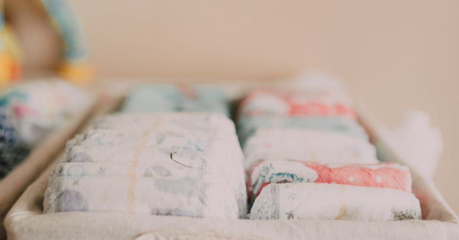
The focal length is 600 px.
sensor-to-stack of folded diaper at (152, 164) distance ... 25.1in
length (the coral patterned diaper at (330, 174)) ... 7.1in
the stack of folded diaper at (152, 164) to the coral patterned diaper at (330, 174) straight line ... 7.8in
